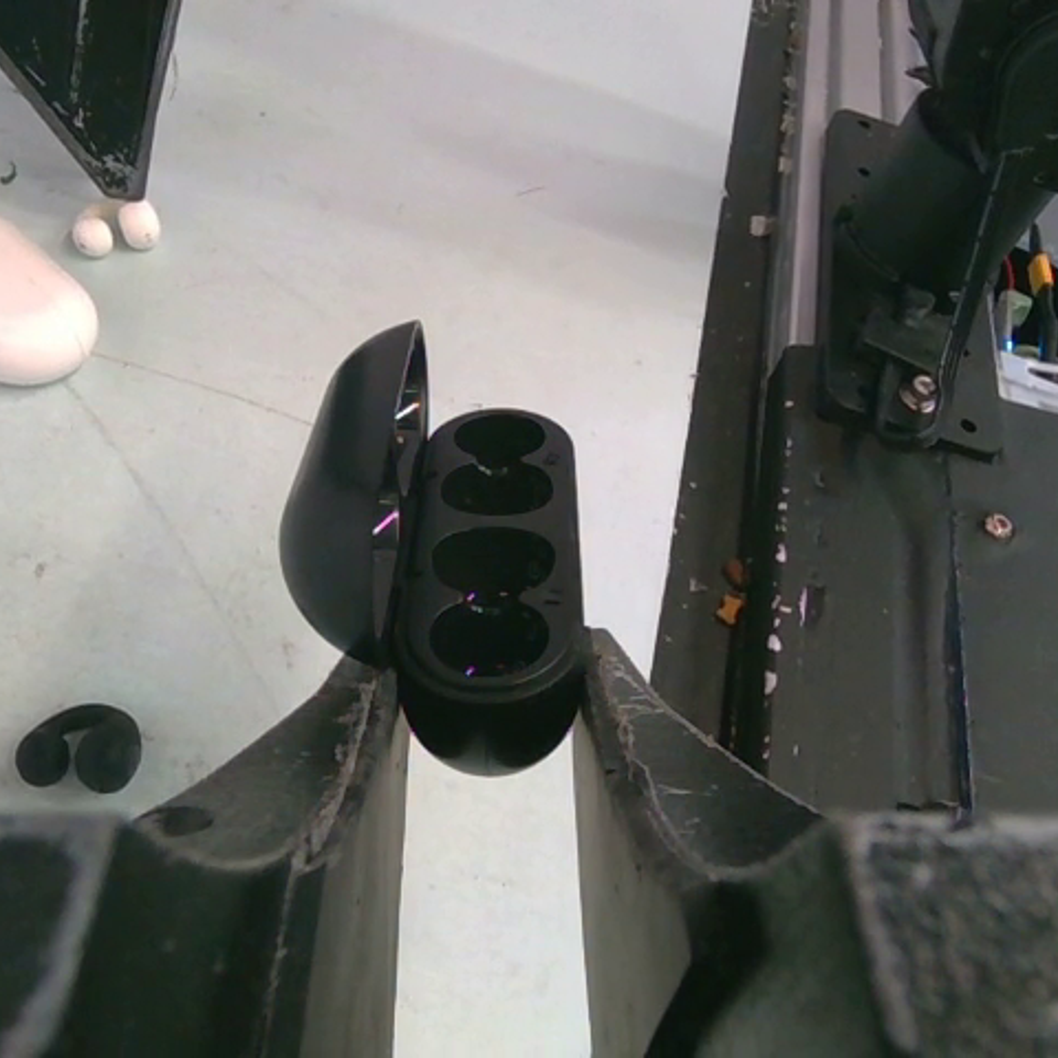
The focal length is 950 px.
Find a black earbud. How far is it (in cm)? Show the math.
Pixel: (102, 759)
Edges: (18, 748), (139, 748)
Span in pixels = 139 − 18 = 121 px
True span ≈ 2.7 cm
Depth = focal length × true span ÷ span in pixels = 950 × 2.7 ÷ 121 = 21.2 cm
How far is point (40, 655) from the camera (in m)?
0.237
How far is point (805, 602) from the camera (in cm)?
29.3
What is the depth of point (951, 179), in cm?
33.6
